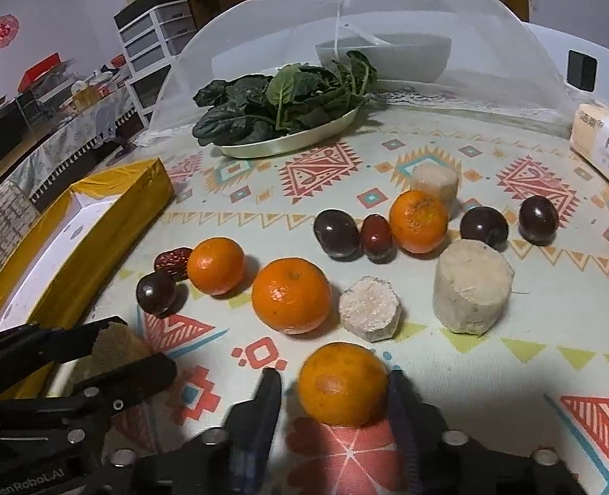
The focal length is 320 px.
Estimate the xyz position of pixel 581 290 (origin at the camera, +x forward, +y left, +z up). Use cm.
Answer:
(12.3, -15.3, -1.7)

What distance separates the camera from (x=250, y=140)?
0.299m

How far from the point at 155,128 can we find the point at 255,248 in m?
0.454

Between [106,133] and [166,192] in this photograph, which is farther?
[106,133]

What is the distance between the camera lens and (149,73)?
1260 millimetres

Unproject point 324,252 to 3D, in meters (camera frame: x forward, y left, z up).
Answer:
(0.187, -0.012, -0.003)

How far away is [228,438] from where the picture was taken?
0.070 meters

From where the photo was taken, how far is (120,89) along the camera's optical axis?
131.4 centimetres

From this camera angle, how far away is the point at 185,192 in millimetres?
302

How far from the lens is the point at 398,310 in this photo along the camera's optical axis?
0.131 metres

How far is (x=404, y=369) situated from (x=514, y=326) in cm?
6.0

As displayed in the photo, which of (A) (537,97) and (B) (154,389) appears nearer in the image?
(B) (154,389)

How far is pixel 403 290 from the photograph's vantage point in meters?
0.154

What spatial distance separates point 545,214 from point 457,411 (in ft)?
0.405

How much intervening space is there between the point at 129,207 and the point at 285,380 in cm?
21.2

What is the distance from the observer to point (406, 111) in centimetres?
33.1

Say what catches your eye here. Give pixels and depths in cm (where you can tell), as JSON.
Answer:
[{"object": "tangerine", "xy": [342, 383], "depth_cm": 9.9}, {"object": "mesh food cover", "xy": [438, 10]}]
